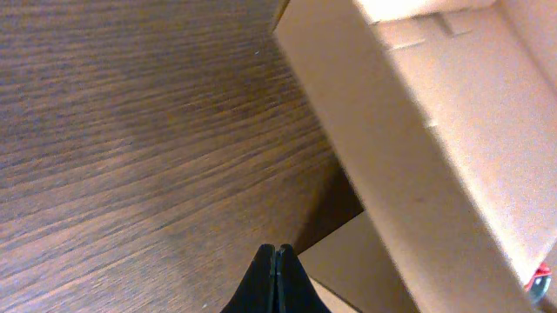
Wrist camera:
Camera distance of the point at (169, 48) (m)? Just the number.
0.123
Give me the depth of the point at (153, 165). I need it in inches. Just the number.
4.9
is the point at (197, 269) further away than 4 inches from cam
yes
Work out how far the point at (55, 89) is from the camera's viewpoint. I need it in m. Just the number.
0.103
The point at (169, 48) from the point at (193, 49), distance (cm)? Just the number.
1.1
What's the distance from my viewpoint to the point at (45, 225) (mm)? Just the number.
106
